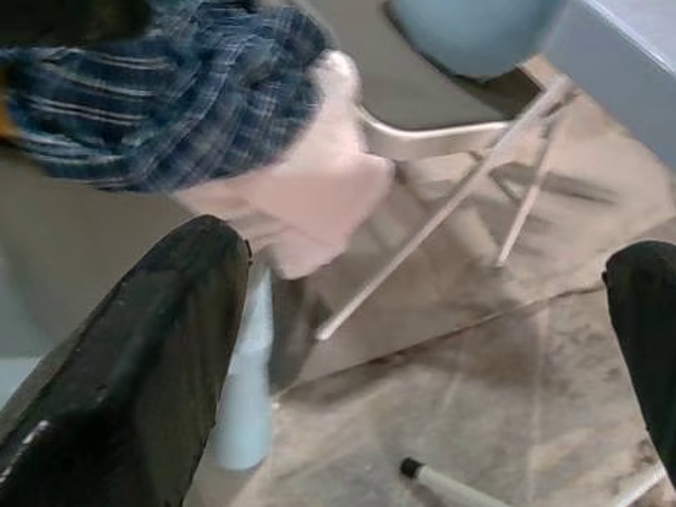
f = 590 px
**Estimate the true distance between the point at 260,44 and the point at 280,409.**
about 675 mm

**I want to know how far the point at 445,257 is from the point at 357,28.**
about 498 mm

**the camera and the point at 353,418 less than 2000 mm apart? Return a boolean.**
true

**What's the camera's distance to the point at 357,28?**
about 886 mm

